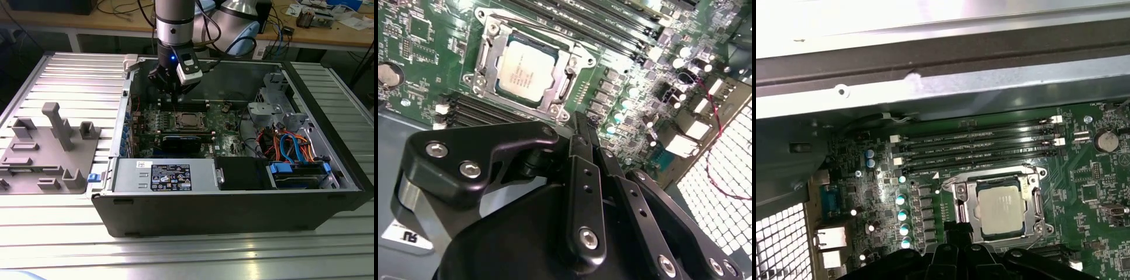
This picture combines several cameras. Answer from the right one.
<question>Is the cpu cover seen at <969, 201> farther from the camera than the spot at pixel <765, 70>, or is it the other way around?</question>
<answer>The cpu cover seen at <969, 201></answer>
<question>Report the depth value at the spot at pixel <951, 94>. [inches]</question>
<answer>2.9 in</answer>
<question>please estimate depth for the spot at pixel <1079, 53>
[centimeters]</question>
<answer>7.5 cm</answer>
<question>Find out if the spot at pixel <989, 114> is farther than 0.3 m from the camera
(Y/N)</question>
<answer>N</answer>
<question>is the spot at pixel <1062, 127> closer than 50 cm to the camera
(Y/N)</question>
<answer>Y</answer>
